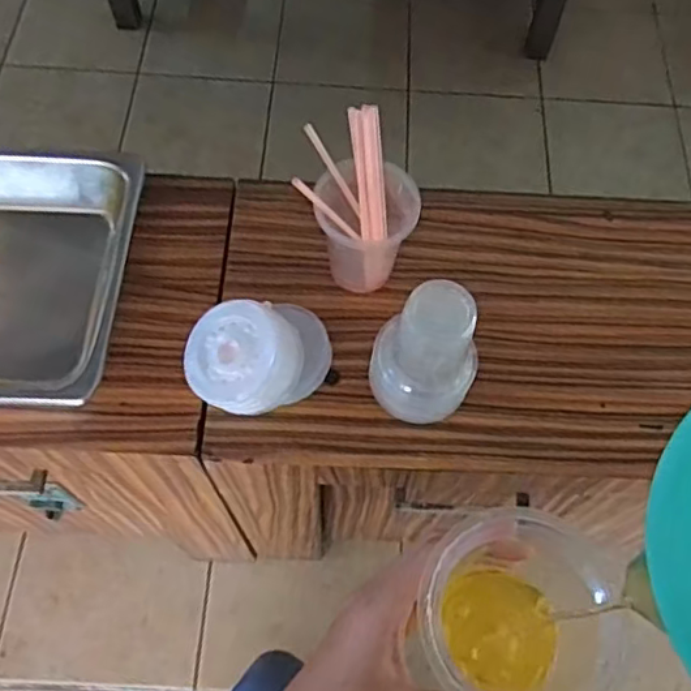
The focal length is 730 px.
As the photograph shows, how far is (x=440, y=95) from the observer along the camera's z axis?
1528 millimetres

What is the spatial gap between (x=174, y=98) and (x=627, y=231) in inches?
43.56

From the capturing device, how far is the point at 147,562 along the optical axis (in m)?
1.160

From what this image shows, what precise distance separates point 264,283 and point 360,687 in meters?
0.451

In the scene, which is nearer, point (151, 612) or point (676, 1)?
point (151, 612)

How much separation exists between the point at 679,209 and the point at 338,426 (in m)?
0.422

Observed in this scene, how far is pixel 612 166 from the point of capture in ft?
4.921

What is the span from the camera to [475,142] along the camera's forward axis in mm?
1472

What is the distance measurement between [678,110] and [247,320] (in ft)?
4.284

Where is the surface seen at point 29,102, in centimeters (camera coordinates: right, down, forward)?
(-65.0, -50.0, 149.9)

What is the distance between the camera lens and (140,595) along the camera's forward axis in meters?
1.150

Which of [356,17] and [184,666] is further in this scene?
[356,17]

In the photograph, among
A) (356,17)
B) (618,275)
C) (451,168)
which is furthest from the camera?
(356,17)

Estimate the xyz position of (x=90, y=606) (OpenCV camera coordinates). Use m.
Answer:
(-0.383, 0.392, 1.139)

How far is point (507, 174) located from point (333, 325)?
871 mm

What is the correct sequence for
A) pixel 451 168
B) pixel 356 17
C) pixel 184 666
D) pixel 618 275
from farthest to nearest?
pixel 356 17 → pixel 451 168 → pixel 184 666 → pixel 618 275

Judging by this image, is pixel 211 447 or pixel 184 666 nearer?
pixel 211 447

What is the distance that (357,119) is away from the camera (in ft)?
1.963

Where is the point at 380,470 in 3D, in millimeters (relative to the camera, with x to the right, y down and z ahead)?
(31, 110, 658)

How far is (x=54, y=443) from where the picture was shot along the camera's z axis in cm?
64.1

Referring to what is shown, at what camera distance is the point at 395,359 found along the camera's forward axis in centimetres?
60.7

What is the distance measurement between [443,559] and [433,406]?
0.323 m

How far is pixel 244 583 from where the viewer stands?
1.157 metres
